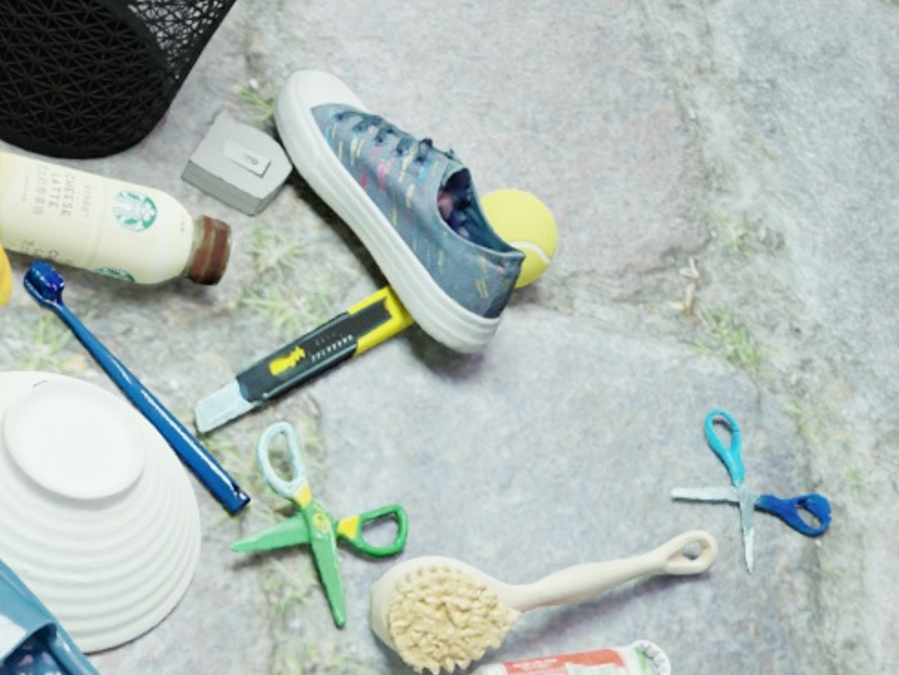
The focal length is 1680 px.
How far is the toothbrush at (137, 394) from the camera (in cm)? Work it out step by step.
Edges: (29, 267), (246, 508)
Actual size parallel to the image plane ≈ 18.5 cm
Size in the image = sqrt((246 - 29)^2 + (508 - 267)^2) = 324 px
Depth = focal length * actual size / size in the image = 1680 * 18.5 / 324 = 95.9 cm
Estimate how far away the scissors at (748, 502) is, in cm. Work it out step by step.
Edges: (703, 421), (827, 530)
Actual size parallel to the image plane ≈ 11.1 cm
Size in the image = sqrt((827 - 703)^2 + (530 - 421)^2) = 165 px
Depth = focal length * actual size / size in the image = 1680 * 11.1 / 165 = 113.0 cm
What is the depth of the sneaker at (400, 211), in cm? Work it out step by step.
Edges: (293, 72), (496, 329)
Actual size parallel to the image plane ≈ 21.1 cm
Size in the image = sqrt((496 - 293)^2 + (329 - 72)^2) = 328 px
Depth = focal length * actual size / size in the image = 1680 * 21.1 / 328 = 108.1 cm
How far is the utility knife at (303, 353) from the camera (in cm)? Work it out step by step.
Edges: (194, 425), (401, 304)
Actual size parallel to the image plane ≈ 14.6 cm
Size in the image = sqrt((401 - 194)^2 + (425 - 304)^2) = 240 px
Depth = focal length * actual size / size in the image = 1680 * 14.6 / 240 = 102.2 cm
